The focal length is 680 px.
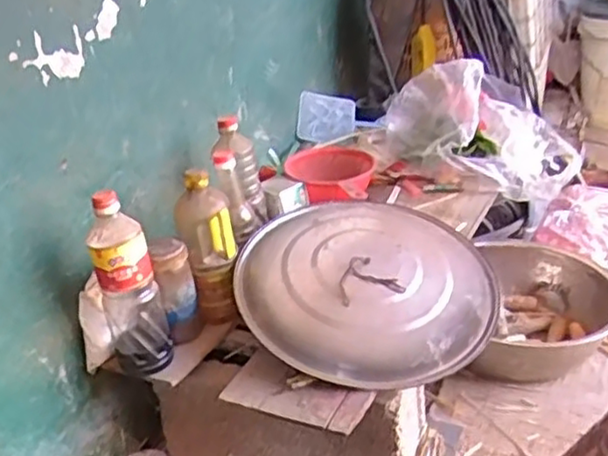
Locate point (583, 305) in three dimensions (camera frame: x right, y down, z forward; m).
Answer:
(0.516, 0.144, 1.294)

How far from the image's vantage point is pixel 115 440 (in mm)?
1082

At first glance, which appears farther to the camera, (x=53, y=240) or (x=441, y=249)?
(x=441, y=249)

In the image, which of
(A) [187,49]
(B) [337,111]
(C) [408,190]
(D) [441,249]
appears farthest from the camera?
(B) [337,111]

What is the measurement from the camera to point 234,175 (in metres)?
1.088

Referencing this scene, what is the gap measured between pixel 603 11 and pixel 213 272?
3.615ft

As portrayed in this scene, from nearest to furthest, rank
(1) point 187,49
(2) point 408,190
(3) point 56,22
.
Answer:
(3) point 56,22, (1) point 187,49, (2) point 408,190

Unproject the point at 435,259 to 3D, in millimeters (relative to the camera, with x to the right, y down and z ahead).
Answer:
(188, 45, 996)

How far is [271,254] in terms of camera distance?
998 mm

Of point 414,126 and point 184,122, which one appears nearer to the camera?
point 184,122

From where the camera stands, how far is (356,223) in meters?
1.051

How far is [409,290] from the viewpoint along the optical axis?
3.132ft

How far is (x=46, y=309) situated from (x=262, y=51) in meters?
0.685

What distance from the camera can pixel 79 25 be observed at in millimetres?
933

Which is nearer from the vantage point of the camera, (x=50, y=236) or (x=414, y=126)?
(x=50, y=236)

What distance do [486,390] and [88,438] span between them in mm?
654

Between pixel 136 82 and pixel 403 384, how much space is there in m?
0.600

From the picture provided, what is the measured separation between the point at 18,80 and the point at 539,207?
1035 millimetres

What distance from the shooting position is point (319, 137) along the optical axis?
1500 mm

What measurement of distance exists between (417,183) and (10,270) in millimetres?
772

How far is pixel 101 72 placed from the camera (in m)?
0.981

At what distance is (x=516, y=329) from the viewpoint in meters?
1.279

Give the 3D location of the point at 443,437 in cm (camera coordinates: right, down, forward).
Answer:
(21.9, 33.0, 109.3)
